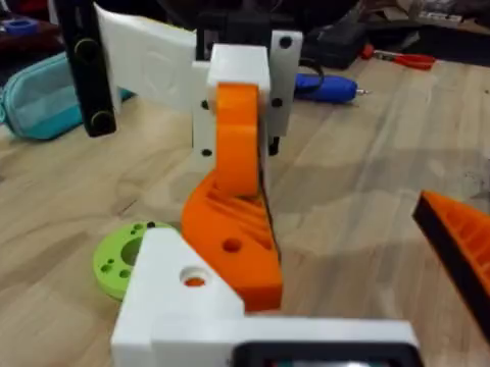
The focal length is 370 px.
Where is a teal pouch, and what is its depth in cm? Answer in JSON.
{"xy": [47, 92], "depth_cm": 55.9}
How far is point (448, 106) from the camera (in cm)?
66.3
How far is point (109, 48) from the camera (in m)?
0.278
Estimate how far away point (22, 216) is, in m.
0.428
